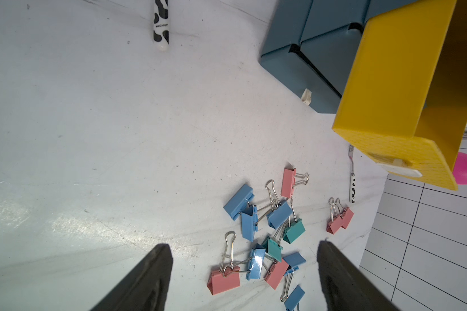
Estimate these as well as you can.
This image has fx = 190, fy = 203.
The cow-pattern handle at (160, 9): left or right of the hand?
Answer:
left
how far ahead along the gripper direction is the cow-pattern handle at (160, 9)
Use meters.
Answer:
0.181
Looking through the wrist camera, do I go up or down to face the cow-pattern handle at (160, 9) head-on?
Answer:
up
